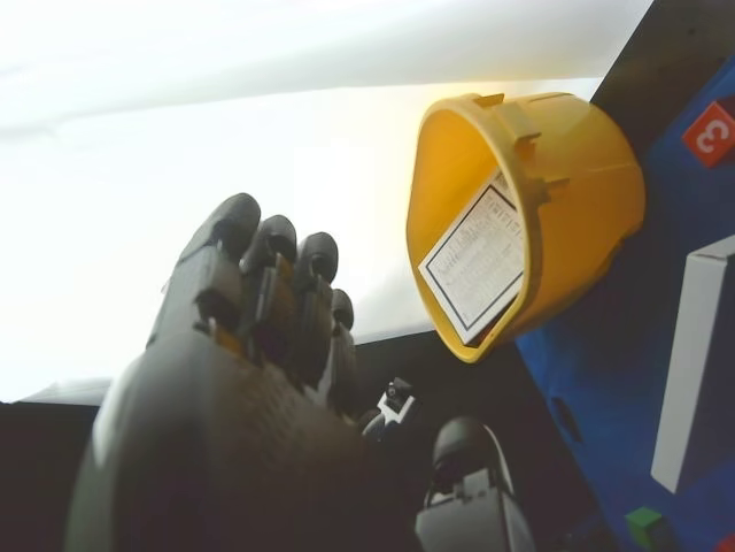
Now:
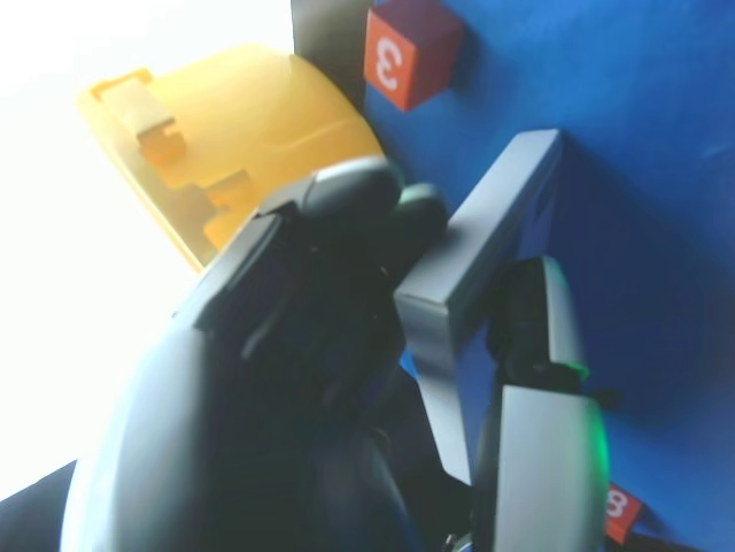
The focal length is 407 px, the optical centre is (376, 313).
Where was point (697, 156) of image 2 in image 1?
out of view
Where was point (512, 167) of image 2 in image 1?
out of view
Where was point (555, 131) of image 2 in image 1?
out of view
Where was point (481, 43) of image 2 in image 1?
out of view
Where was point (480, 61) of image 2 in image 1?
out of view
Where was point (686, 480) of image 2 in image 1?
out of view
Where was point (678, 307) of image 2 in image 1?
out of view
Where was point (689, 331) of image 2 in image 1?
out of view
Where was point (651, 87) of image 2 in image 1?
out of view
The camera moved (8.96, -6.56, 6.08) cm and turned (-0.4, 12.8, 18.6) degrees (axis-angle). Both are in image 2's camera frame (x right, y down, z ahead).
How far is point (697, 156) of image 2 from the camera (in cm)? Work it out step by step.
Match in image 1: out of view, so can't triangulate
Depth by eye ≈ 11.1 cm
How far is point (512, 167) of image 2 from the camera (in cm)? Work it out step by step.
Match in image 1: out of view, so can't triangulate
Depth by eye ≈ 12.0 cm
